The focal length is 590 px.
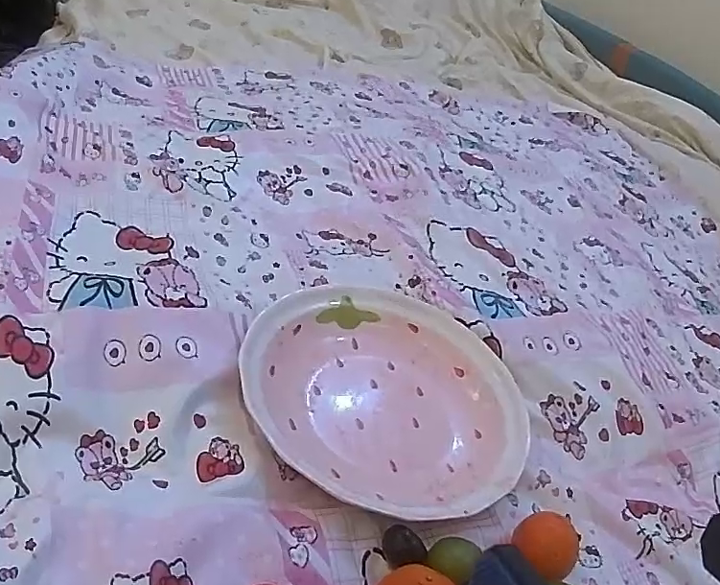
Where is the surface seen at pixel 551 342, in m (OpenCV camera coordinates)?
(0.164, 0.037, 0.482)

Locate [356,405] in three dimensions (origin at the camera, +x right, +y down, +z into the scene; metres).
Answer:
(-0.002, 0.074, 0.389)

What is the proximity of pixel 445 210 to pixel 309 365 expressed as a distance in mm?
279

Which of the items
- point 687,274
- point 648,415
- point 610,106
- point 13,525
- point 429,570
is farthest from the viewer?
point 610,106

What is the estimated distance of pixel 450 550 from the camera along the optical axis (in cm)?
29.1

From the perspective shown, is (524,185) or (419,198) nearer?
(419,198)

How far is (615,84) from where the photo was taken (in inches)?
44.98

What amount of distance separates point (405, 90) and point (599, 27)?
787 mm

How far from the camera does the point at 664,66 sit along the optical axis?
116.1cm

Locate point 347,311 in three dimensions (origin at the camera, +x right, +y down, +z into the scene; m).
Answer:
(-0.009, 0.014, 0.441)

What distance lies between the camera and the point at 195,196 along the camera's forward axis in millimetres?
516

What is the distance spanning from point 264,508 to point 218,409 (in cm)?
7.6

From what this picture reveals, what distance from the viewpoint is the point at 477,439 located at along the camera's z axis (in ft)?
1.288

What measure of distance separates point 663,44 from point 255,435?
4.590ft

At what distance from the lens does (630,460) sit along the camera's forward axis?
41.0cm

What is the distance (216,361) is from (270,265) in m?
0.122

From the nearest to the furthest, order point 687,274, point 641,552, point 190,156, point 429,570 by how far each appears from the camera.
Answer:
point 429,570 < point 641,552 < point 190,156 < point 687,274

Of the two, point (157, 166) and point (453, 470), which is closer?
point (453, 470)

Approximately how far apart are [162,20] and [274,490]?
1067 mm

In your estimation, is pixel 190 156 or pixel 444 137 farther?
pixel 444 137

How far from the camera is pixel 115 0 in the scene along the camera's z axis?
1.067 m

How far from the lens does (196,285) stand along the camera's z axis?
0.402 meters

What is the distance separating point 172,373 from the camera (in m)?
0.340
